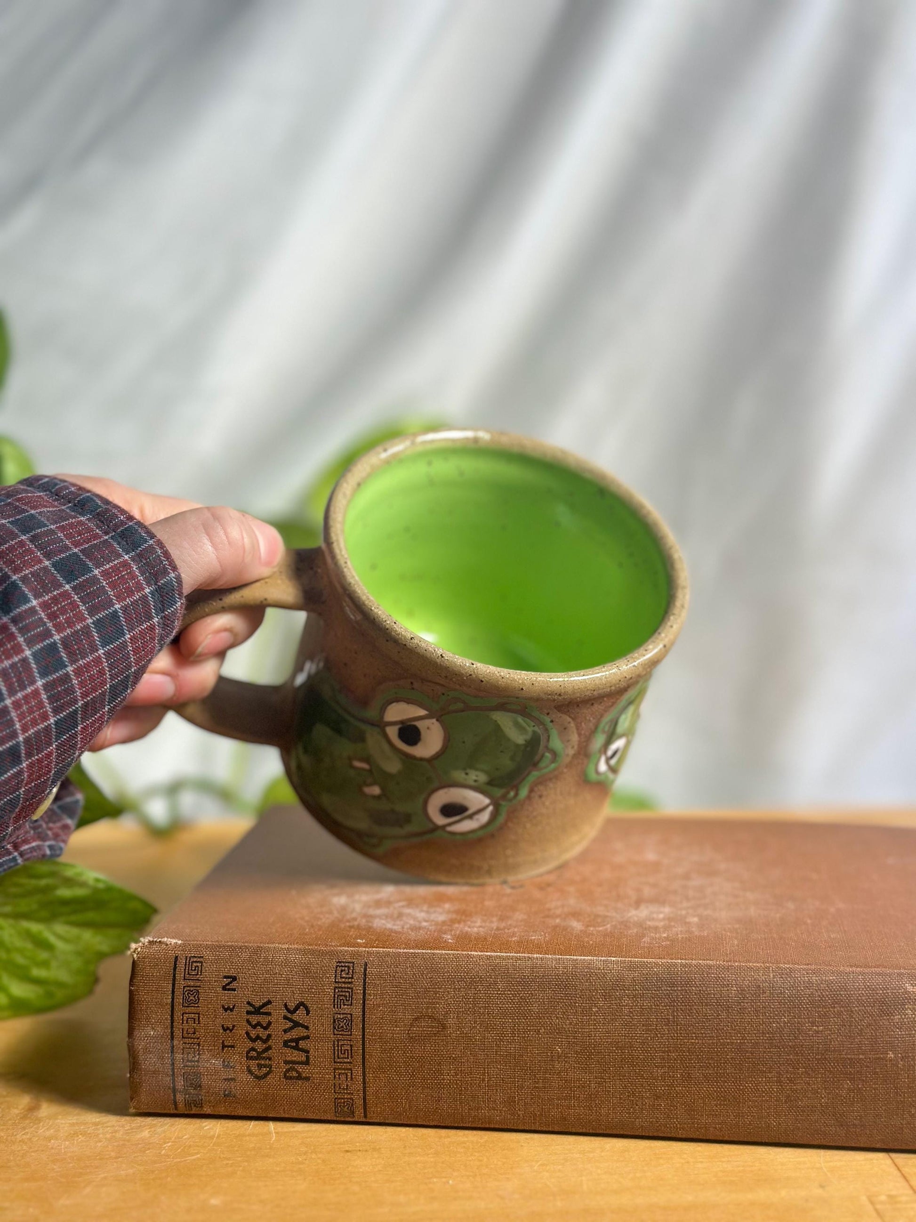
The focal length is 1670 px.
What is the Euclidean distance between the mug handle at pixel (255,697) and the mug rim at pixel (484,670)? Around 0.077 m
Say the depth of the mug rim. Around 0.379 m
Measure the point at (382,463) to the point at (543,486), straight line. Around 0.049 m
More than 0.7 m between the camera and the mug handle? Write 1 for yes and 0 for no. 0
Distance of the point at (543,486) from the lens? Around 0.453 m
